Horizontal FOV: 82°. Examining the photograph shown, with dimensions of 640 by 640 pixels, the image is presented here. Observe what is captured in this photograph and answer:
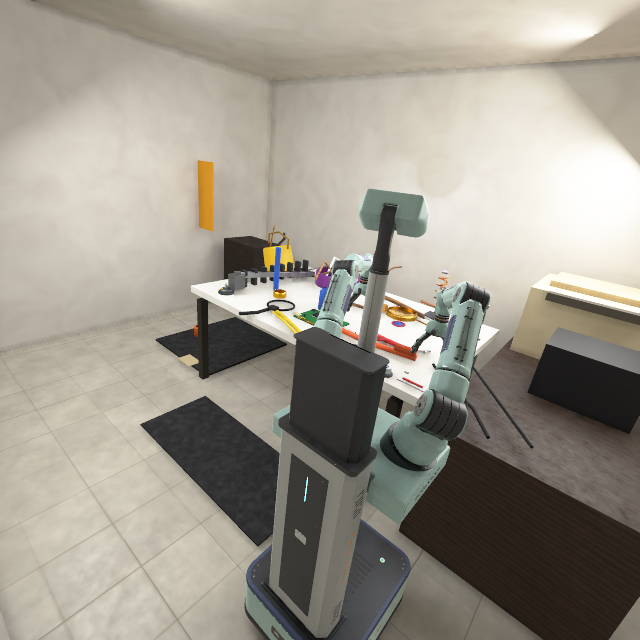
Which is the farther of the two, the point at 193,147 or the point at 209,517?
the point at 193,147

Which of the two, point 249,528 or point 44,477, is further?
point 44,477

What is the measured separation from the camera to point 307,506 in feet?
3.53

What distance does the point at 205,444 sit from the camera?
7.663 feet

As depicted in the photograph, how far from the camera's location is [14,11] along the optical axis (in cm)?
251.7

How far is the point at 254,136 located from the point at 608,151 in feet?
11.24

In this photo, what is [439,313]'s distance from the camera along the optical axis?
156.2 centimetres

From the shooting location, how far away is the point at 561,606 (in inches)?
57.14

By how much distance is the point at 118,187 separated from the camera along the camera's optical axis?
3.37 metres

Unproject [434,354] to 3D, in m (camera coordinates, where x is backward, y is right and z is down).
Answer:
(-2.169, 0.682, 0.205)

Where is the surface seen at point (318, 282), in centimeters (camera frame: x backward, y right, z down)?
(-312.9, -1.3, -32.2)

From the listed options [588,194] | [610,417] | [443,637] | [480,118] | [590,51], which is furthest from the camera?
[480,118]

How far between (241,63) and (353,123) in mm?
1250

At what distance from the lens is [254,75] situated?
4028 millimetres

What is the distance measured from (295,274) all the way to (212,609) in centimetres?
234.1

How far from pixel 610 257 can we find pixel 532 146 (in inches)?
39.43

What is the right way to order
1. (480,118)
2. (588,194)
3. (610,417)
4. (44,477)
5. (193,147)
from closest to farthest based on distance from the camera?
(610,417), (44,477), (588,194), (480,118), (193,147)

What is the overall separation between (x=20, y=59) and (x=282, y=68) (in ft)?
7.02

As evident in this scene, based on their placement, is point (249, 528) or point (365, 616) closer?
point (365, 616)

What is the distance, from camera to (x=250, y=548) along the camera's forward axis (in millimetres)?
1762

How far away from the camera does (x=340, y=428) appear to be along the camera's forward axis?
3.066ft

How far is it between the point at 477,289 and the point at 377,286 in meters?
0.41

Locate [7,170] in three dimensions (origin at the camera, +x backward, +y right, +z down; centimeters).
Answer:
(-275.6, -236.5, -113.1)
